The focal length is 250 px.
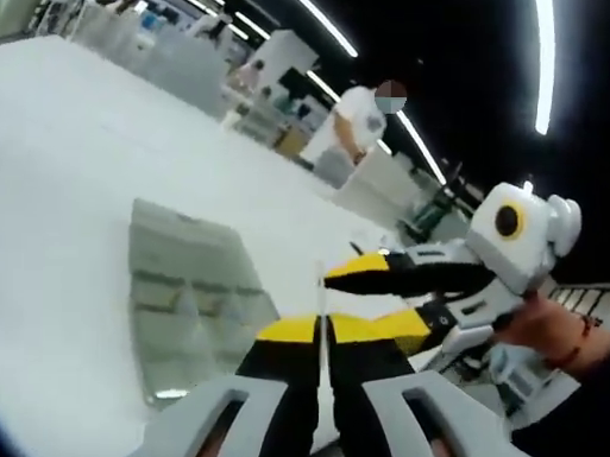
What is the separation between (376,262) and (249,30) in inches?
209.58

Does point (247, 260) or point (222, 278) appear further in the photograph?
point (247, 260)

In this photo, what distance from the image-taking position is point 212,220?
43.2 centimetres

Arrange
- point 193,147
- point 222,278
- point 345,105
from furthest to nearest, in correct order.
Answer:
point 345,105 > point 193,147 > point 222,278

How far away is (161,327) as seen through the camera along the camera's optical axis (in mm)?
212

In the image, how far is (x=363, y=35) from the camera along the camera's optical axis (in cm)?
321.6

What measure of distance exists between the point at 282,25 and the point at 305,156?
3925 millimetres

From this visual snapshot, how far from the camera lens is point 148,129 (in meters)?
0.502

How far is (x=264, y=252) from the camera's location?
1.541ft

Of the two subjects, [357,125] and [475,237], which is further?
[357,125]

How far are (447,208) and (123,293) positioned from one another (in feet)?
7.648

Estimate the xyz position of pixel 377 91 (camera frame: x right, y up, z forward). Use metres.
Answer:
(0.524, 0.992, 1.602)

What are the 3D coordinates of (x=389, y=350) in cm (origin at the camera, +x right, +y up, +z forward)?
(2.8, -4.3, 7.7)

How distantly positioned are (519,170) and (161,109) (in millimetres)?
4930

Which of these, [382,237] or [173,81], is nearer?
[173,81]

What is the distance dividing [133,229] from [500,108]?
3.972 metres

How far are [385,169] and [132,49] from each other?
2.645m

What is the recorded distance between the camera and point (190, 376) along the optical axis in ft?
0.628

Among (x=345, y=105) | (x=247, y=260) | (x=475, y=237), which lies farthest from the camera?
(x=345, y=105)

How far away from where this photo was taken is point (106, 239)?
23.5 cm

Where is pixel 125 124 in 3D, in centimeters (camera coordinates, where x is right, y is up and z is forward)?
(-42.5, 22.9, 44.3)

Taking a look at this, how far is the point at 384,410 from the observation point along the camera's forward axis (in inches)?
1.94

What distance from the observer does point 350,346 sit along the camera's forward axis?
83mm
